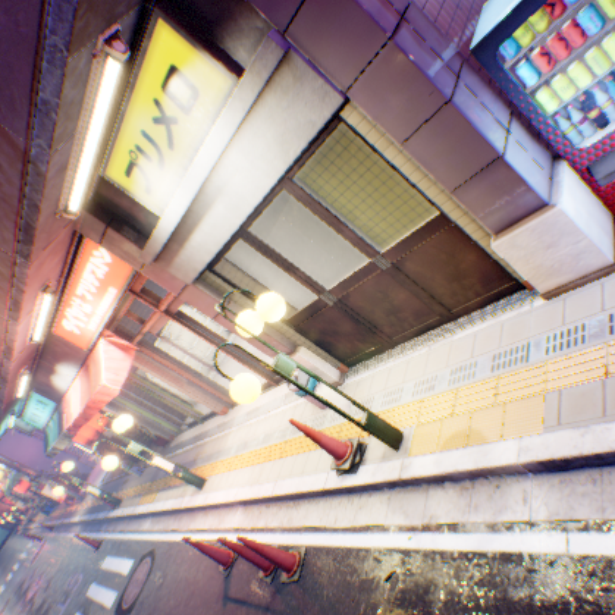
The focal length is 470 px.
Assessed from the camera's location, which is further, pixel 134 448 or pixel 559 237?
pixel 134 448

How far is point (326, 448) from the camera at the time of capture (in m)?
5.35

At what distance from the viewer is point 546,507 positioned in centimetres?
336

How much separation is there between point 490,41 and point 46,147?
3.54 m

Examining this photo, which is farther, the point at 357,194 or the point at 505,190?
the point at 357,194

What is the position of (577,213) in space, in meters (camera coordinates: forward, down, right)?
(3.84, -0.76, 2.22)

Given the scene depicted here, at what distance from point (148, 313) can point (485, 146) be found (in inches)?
517

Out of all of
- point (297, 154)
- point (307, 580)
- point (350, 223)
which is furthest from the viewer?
point (350, 223)

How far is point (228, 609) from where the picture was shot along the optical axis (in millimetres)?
6196

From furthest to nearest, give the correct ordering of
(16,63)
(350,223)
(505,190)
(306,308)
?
(350,223), (306,308), (505,190), (16,63)

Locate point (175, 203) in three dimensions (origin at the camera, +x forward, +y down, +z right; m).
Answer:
(5.12, -1.08, -1.39)

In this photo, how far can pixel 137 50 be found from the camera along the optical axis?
4124mm

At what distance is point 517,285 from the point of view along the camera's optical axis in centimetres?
473

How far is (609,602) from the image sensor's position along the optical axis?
8.74 ft

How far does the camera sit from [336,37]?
343 centimetres

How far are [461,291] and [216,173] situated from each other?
2809 millimetres

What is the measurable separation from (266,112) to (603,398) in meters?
3.44

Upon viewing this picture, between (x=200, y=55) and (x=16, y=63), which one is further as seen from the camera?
(x=200, y=55)

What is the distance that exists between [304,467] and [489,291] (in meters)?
3.43

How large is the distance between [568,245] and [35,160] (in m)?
4.52

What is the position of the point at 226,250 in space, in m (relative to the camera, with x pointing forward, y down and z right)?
(5.89, -0.68, -0.98)

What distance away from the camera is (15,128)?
12.6 ft

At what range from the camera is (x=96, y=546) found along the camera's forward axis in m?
14.9
